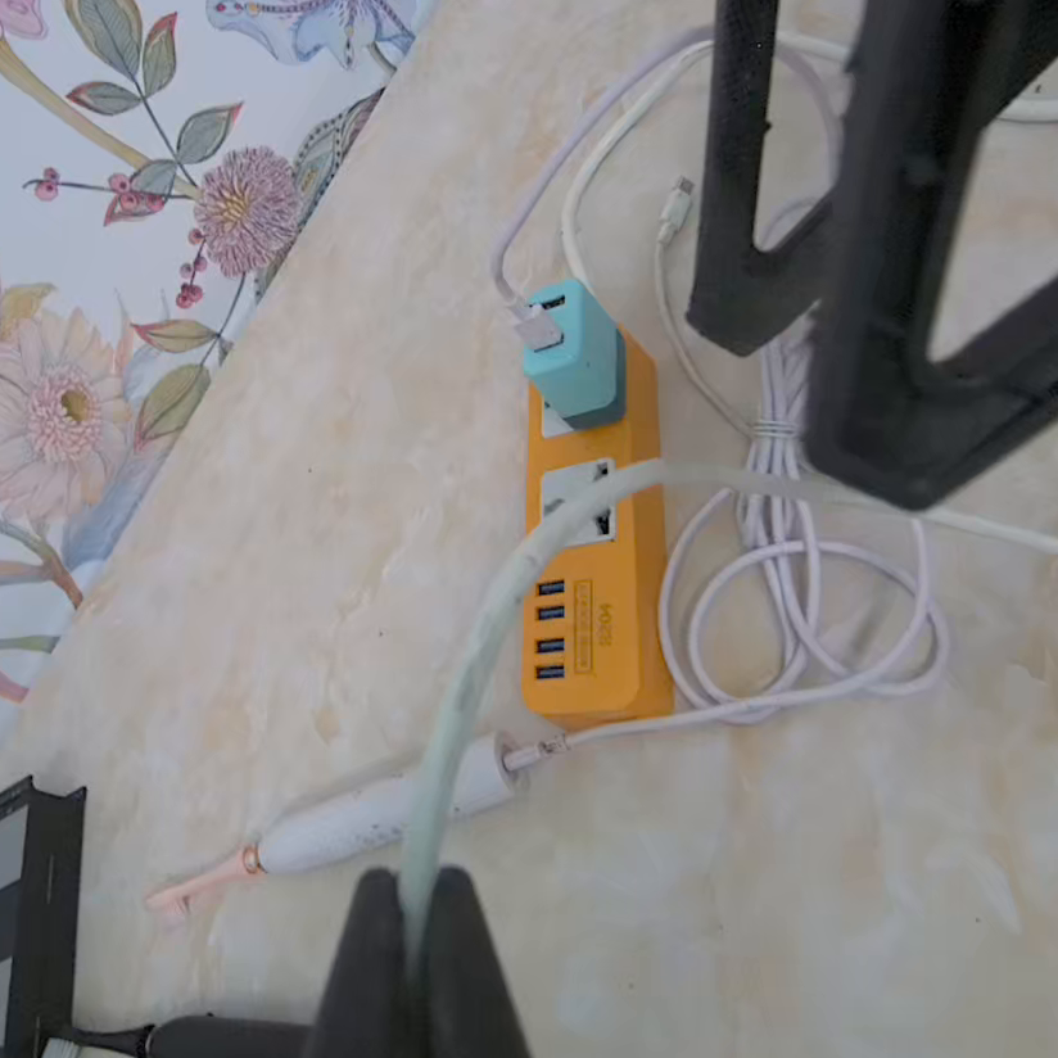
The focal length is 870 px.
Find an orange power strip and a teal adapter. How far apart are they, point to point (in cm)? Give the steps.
Orange power strip: at (598, 679), depth ~ 31.6 cm
Teal adapter: at (581, 369), depth ~ 33.1 cm
Difference across the image ~ 10.7 cm
Depth difference = 33.1 - 31.6 = 1.5 cm
Straight-line distance = sqrt(difference across the image**2 + depth difference**2) = sqrt(10.7**2 + 1.5**2) = 10.8 cm
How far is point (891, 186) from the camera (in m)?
0.075
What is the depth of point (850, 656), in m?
0.295
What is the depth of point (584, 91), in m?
0.506
